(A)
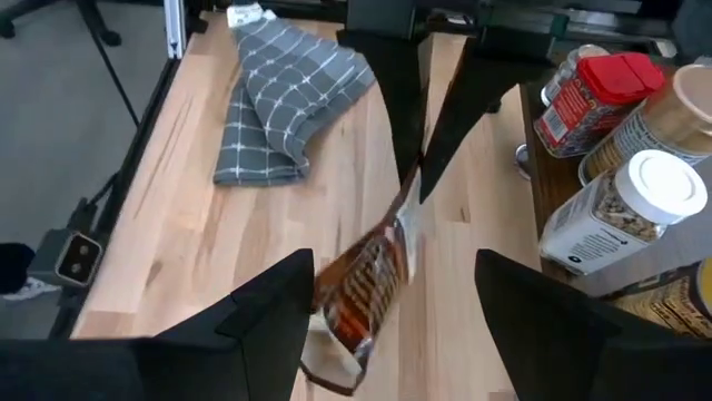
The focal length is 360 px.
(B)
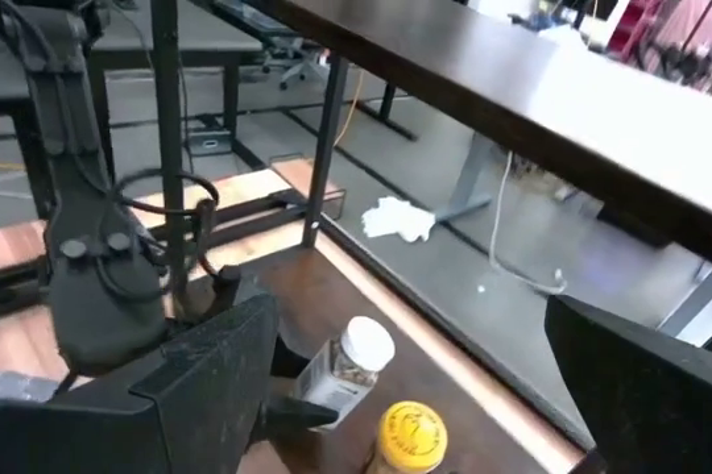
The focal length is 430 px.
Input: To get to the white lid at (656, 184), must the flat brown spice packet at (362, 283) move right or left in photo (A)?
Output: right
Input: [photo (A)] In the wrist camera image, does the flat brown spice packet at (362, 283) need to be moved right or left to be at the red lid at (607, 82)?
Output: right
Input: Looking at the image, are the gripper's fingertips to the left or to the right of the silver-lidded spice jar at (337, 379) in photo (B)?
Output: right
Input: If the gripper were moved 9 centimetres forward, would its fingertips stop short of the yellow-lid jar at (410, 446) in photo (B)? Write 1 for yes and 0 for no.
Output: 1
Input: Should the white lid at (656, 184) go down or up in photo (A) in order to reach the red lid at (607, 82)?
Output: up
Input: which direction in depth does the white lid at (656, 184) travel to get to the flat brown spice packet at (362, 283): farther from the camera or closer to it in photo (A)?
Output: closer
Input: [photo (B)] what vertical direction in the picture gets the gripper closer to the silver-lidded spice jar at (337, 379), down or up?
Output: down
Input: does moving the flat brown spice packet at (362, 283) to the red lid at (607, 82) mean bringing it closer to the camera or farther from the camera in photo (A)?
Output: farther
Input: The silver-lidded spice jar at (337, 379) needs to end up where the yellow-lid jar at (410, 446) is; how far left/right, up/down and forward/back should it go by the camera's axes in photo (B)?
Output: 5.3 centimetres right / 3.5 centimetres down / 3.4 centimetres back
